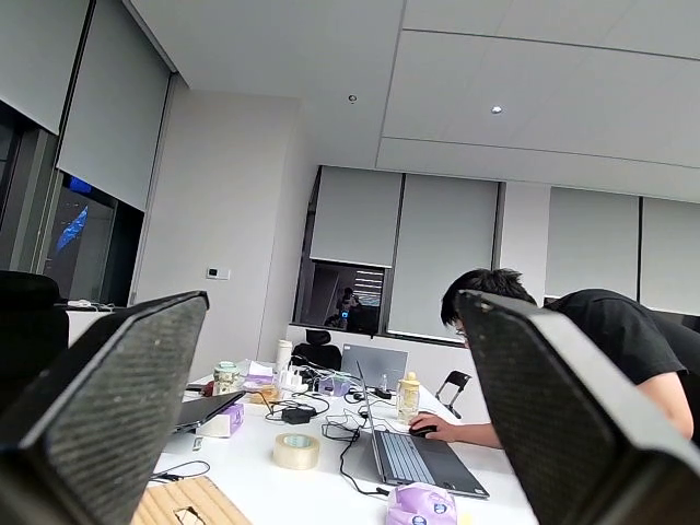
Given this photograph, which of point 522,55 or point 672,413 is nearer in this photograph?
point 672,413

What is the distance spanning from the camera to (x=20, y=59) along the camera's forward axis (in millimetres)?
1418

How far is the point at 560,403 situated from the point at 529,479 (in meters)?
0.021

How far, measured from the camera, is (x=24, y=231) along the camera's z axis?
1614mm

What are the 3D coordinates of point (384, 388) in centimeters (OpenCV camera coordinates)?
(21.0, 50.8, 157.8)

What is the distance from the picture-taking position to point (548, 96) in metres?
2.082

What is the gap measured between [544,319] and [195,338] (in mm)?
88

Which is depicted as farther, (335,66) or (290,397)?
(335,66)

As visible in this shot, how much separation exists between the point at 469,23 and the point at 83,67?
204.1 centimetres

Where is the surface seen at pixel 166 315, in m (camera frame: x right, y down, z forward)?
(-0.041, 0.008, 0.079)

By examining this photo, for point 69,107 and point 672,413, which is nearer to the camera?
point 672,413

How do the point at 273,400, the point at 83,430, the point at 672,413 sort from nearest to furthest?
the point at 83,430 → the point at 672,413 → the point at 273,400

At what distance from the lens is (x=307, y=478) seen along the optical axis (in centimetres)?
73.8

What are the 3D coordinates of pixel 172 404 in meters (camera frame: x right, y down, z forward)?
(-0.041, 0.030, 0.082)

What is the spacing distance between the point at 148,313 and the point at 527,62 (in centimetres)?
244.0

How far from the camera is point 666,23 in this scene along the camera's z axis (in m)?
1.506

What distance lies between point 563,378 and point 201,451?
91.1 centimetres

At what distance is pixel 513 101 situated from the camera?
2.165m

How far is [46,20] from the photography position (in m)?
1.499

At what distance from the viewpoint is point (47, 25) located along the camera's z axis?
1.508m

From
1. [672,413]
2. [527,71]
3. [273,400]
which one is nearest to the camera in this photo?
[672,413]

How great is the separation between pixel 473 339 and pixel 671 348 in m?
0.975

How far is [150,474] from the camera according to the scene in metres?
0.075
